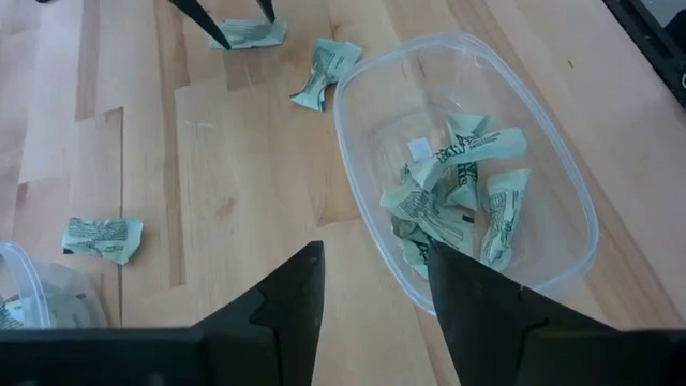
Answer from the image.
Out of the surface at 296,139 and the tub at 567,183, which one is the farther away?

the surface at 296,139

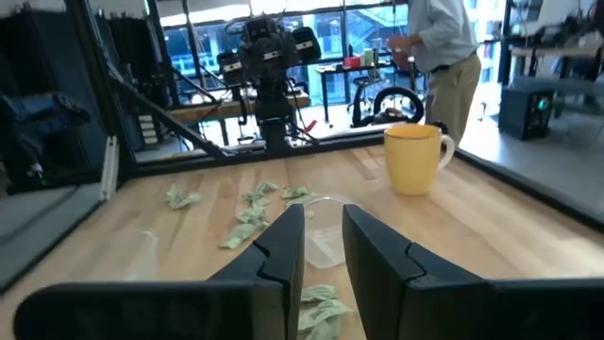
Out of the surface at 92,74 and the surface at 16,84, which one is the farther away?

the surface at 16,84

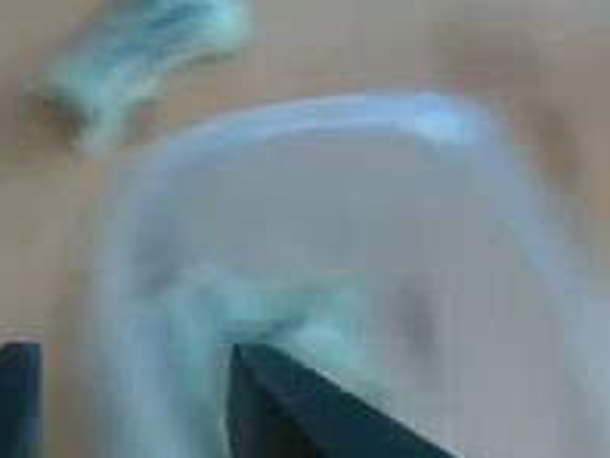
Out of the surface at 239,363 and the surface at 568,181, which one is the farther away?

the surface at 568,181

